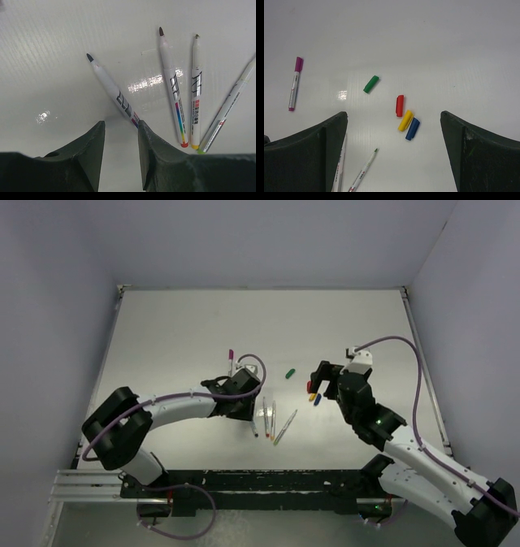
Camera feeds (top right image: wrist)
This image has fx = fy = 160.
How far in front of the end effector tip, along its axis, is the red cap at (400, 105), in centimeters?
9.6 cm.

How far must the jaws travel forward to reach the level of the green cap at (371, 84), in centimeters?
14.8 cm.

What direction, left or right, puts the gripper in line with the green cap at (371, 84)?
Left.

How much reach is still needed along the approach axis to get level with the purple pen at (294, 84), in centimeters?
18.4 cm.

